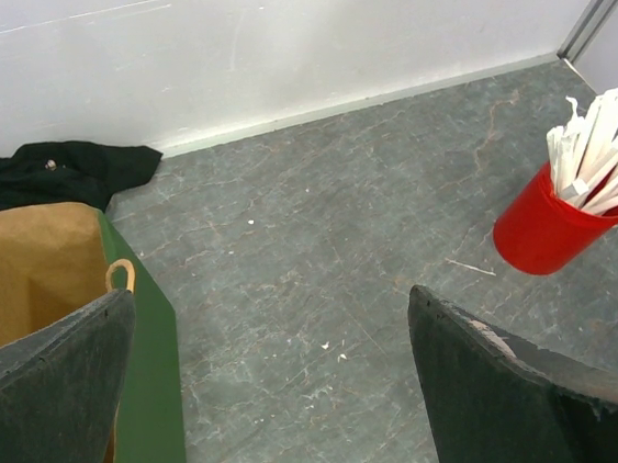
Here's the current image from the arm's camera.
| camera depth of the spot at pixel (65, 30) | 53cm. |
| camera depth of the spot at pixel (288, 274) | 64cm. |
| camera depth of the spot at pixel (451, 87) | 83cm. |
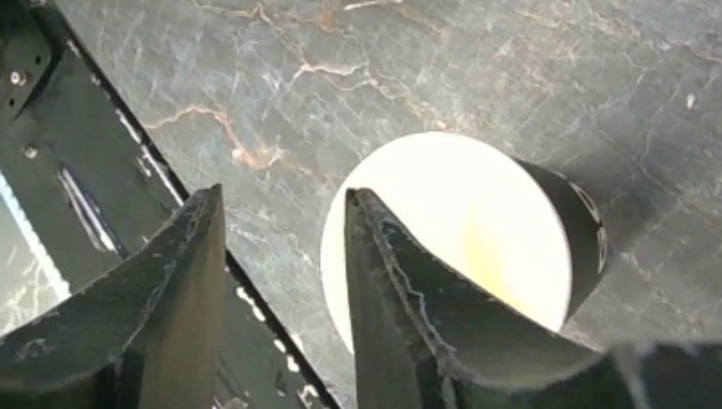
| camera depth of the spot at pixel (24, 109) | 53cm. |
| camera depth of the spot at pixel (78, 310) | 9cm. |
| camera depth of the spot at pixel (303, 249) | 42cm. |
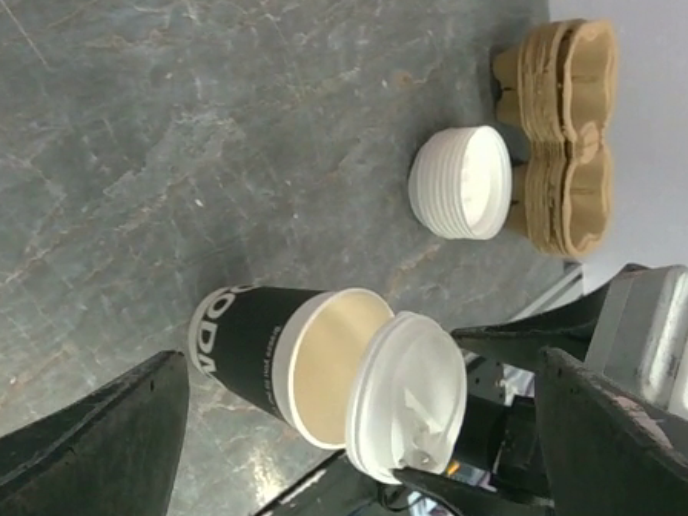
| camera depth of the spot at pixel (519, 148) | 66cm. |
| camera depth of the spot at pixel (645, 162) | 72cm. |
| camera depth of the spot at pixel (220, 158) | 42cm. |
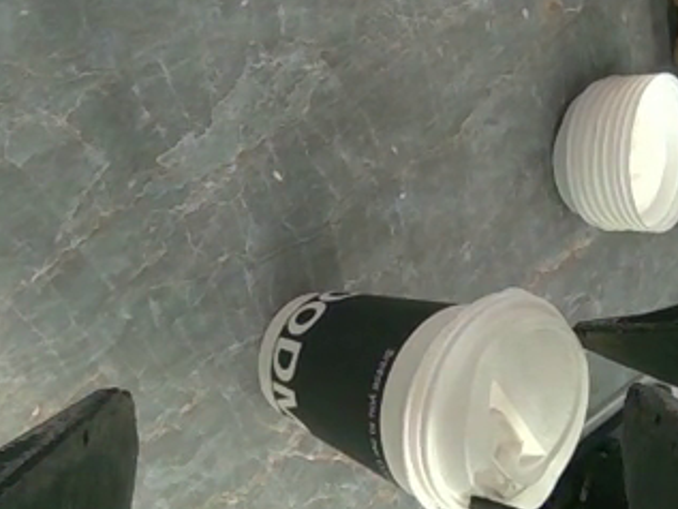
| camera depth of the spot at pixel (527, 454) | 34cm. |
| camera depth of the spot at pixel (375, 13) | 44cm. |
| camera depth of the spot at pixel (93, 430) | 13cm. |
